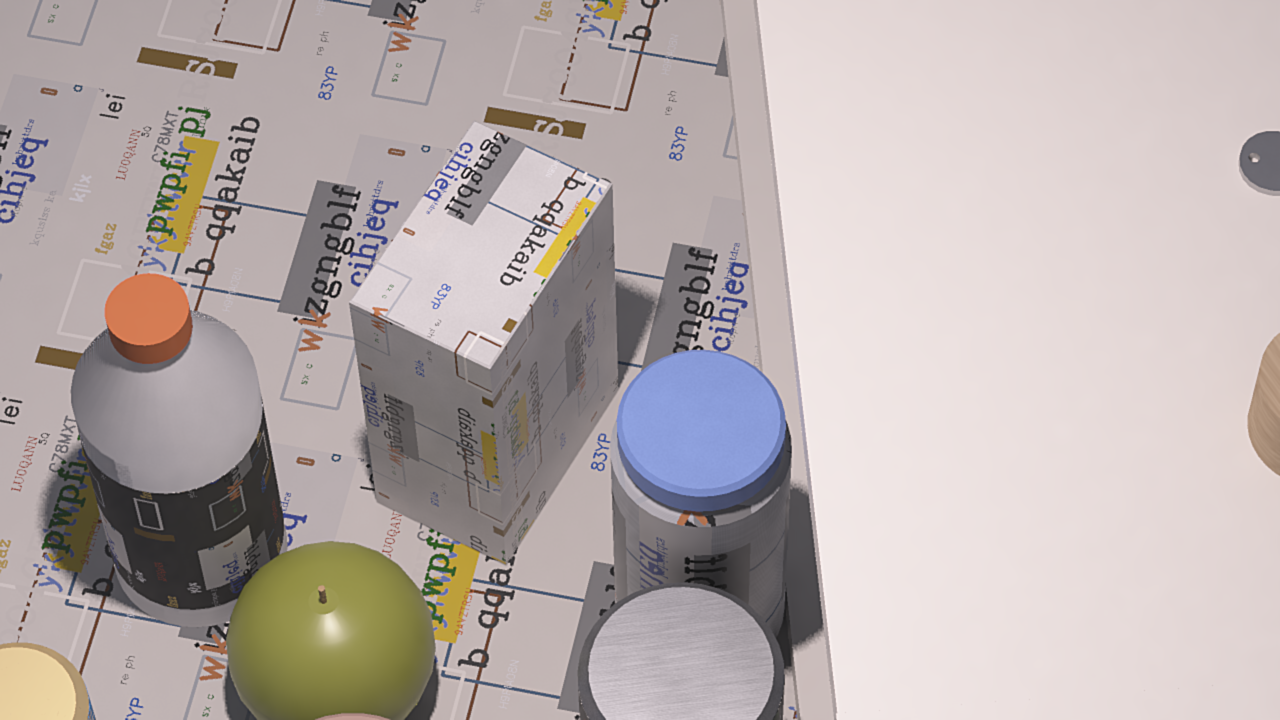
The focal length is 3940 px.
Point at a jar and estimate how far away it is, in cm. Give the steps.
Pixel: (702, 481)
Endpoints: (694, 582), (705, 350)
Size in the image = sqrt((705 - 694)^2 + (582 - 350)^2) = 232 px
Real size: about 8.7 cm
Distance = focal length * real size / size in the image = 3940 * 8.7 / 232 = 147.8 cm
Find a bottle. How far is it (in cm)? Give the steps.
Pixel: (177, 453)
Endpoints: (89, 471), (266, 427)
Size in the image = sqrt((266 - 89)^2 + (471 - 427)^2) = 182 px
Real size: about 6.7 cm
Distance = focal length * real size / size in the image = 3940 * 6.7 / 182 = 145.0 cm
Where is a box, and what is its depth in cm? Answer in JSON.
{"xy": [488, 340], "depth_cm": 142.3}
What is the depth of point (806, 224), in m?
1.403
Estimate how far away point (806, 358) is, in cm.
137.5
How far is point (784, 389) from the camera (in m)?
1.568
